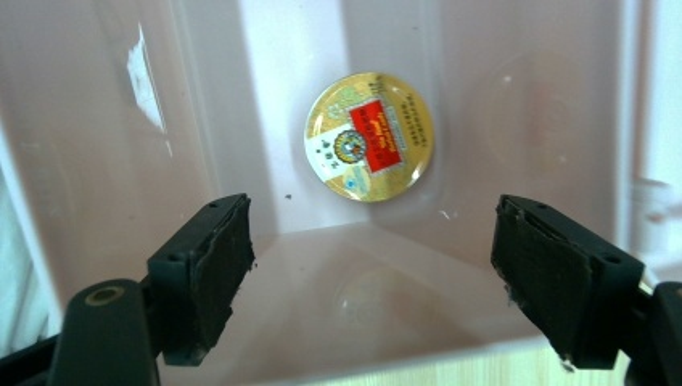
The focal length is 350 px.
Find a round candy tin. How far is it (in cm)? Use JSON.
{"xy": [367, 131], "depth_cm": 18.8}
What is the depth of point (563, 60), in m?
0.213
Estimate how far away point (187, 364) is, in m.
0.070
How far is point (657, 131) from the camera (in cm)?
22.7
